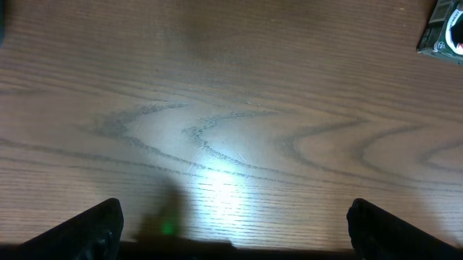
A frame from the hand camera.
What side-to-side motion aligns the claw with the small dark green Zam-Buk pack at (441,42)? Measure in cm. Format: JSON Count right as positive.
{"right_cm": 22.5}
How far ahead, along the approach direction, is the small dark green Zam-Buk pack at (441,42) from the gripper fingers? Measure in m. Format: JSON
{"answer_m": 0.196}
